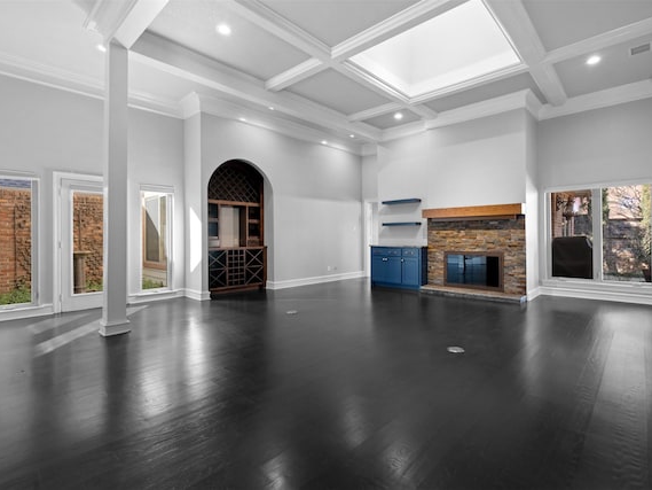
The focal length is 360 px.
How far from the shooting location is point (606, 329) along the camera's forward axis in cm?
419

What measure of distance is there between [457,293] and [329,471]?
17.8 feet

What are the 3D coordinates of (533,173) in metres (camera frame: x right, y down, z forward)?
(3.82, -1.31, 6.55)

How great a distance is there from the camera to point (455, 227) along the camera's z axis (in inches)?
279

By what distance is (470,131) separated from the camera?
683cm

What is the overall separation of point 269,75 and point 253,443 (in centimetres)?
540

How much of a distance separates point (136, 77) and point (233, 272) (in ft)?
12.4

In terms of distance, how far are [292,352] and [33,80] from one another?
540 cm

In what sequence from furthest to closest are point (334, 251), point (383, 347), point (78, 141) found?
point (334, 251)
point (78, 141)
point (383, 347)

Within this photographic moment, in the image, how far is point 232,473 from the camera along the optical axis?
1.72 m

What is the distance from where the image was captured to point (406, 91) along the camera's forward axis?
647cm

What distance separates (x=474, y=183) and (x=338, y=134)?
3.44 m

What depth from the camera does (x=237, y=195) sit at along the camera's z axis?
25.3ft

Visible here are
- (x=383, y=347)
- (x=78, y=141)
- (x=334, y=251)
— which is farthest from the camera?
(x=334, y=251)

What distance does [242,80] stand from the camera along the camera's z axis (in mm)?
5833

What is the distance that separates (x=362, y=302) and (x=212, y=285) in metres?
3.09

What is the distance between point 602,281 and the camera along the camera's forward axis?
6161 mm

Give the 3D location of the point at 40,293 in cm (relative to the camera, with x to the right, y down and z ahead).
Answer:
(-414, 70, 541)

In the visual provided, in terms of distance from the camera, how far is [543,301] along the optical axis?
6.08 m

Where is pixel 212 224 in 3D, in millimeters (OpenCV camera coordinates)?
(-2280, -417, 7403)

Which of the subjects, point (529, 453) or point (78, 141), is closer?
point (529, 453)

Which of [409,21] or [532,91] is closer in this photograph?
[409,21]
